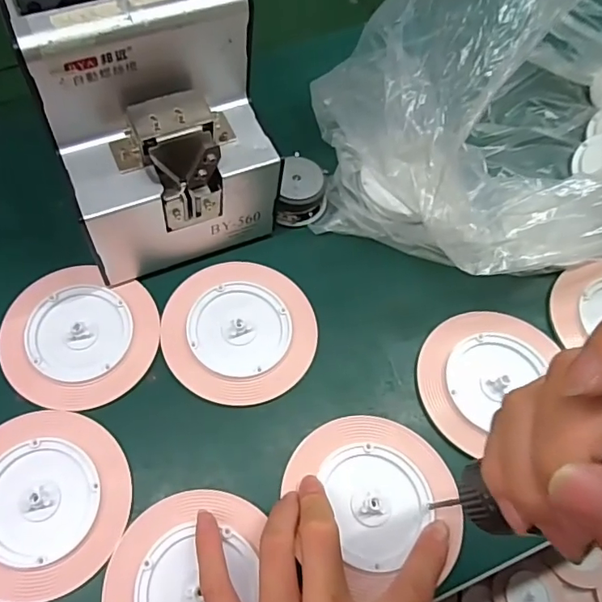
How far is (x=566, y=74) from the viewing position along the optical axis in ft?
1.599

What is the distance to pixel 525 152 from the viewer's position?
1.484 ft

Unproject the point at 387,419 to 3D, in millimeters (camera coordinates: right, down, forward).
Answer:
(52, 74, 326)

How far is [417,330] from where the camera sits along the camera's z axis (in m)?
0.357

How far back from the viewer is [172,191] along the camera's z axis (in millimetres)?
299

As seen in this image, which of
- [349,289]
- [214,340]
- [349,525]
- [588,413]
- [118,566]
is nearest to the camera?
[588,413]

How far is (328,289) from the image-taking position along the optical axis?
365 mm

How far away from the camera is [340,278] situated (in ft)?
1.214

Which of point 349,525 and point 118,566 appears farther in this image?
point 349,525

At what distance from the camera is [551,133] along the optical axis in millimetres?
456

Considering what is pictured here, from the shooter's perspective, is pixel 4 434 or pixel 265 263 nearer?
pixel 4 434

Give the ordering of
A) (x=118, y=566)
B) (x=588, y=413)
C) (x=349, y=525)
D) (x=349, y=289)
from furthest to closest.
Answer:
(x=349, y=289) → (x=349, y=525) → (x=118, y=566) → (x=588, y=413)

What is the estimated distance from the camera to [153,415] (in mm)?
309

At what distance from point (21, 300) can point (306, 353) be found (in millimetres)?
194

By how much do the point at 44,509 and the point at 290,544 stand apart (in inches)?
5.60

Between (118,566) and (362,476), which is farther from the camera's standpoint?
(362,476)

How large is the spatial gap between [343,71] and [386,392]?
25.3 cm

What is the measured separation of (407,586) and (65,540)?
0.182 meters

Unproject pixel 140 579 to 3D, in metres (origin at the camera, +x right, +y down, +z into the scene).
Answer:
(-0.086, 0.149, 0.263)

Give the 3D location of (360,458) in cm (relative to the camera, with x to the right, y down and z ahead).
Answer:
(3.4, 9.4, 31.1)

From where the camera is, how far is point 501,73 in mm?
272

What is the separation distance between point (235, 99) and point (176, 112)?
0.054 meters

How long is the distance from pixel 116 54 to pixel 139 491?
0.791ft
